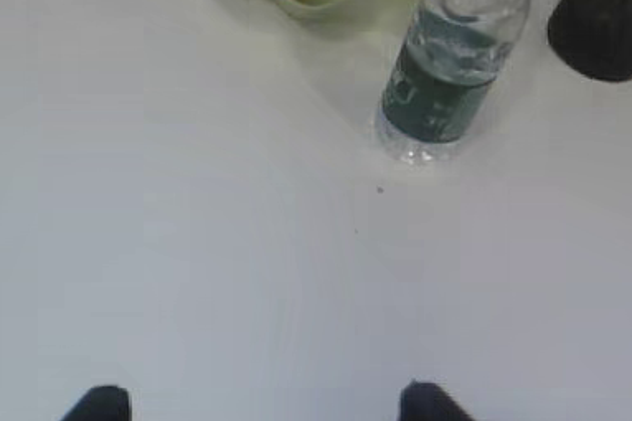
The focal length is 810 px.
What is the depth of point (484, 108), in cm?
56.6
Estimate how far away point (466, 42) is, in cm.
44.0
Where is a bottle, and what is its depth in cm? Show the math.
Location: (471, 17)
Edges: (423, 0), (510, 49)
Apparent size = √((510 - 423)² + (49 - 0)²) = 100 px
True size ≈ 5.6 cm
Depth = focal length × true size / apparent size = 810 × 5.6 / 100 = 45.4 cm
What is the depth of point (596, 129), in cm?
56.9
